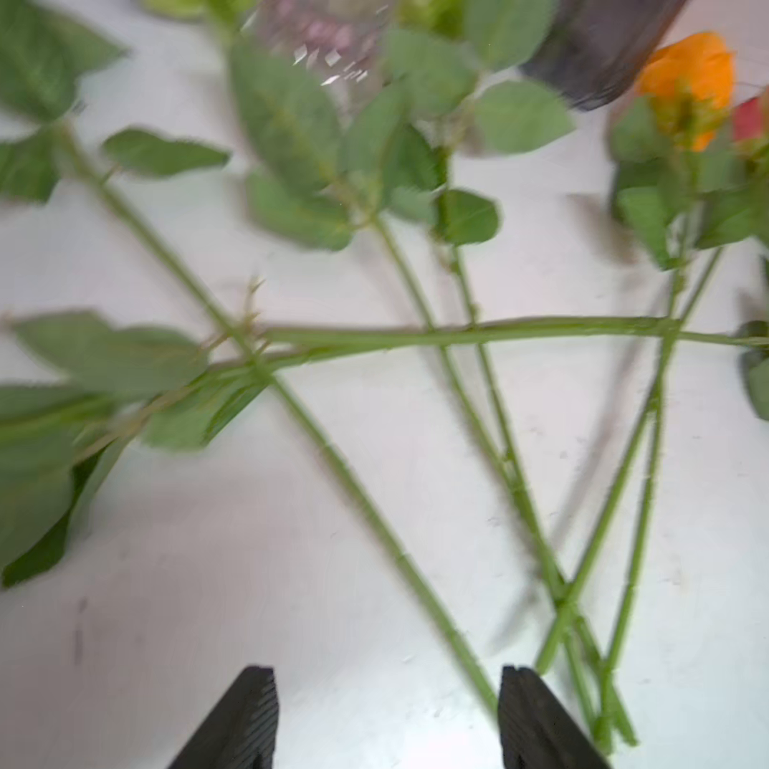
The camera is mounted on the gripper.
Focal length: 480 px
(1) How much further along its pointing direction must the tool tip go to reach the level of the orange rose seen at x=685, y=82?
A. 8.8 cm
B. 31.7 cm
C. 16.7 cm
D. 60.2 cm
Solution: B. 31.7 cm
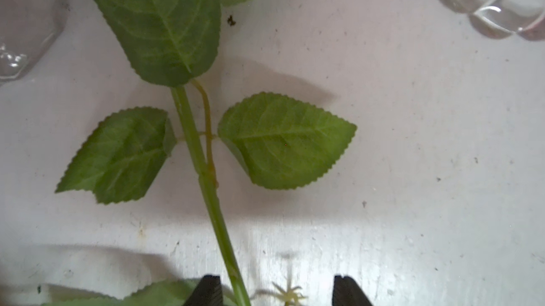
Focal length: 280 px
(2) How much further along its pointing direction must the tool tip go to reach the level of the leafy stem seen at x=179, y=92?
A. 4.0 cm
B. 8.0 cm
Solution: A. 4.0 cm
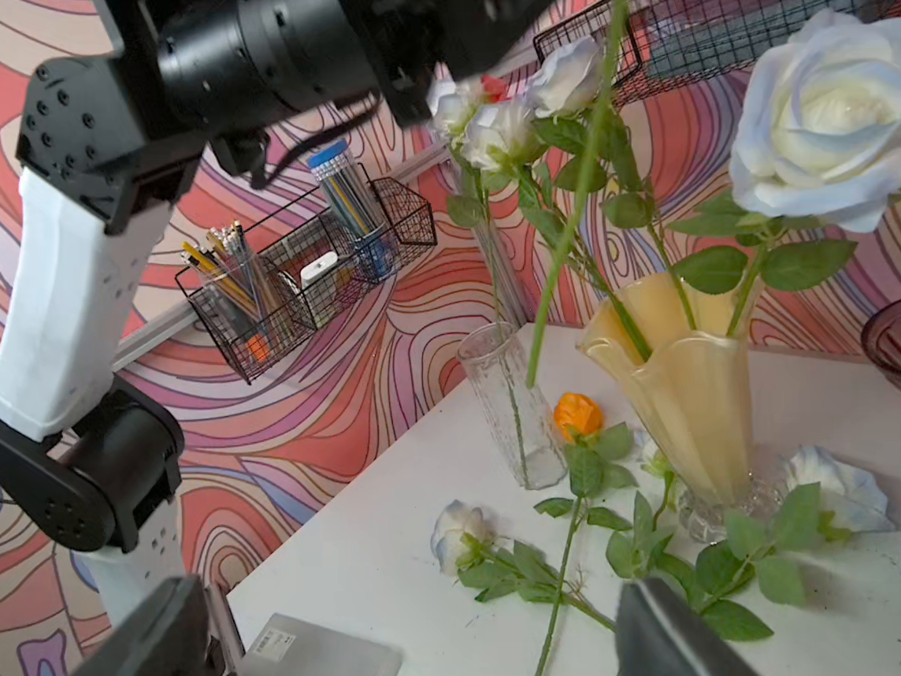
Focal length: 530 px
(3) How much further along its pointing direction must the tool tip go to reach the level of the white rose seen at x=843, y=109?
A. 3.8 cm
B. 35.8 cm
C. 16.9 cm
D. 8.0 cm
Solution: C. 16.9 cm
